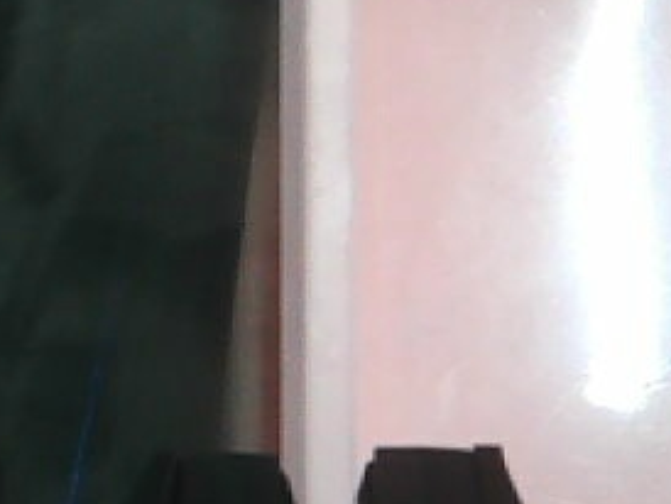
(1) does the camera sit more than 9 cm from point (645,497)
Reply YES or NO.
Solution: YES
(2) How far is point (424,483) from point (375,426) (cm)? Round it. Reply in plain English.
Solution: It's about 10 cm.
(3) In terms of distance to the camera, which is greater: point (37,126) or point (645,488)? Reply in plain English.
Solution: I think point (37,126).
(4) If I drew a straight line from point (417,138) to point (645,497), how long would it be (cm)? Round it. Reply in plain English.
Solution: They're about 7 cm apart.
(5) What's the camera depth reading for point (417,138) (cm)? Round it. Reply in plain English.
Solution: It's roughly 20 cm from the lens.
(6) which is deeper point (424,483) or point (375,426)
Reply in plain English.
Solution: Point (375,426) sits farther back.
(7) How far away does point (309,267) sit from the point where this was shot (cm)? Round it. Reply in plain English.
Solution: 12 cm or so.
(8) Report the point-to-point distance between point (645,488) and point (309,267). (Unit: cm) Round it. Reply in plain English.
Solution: It comes to 10 cm.
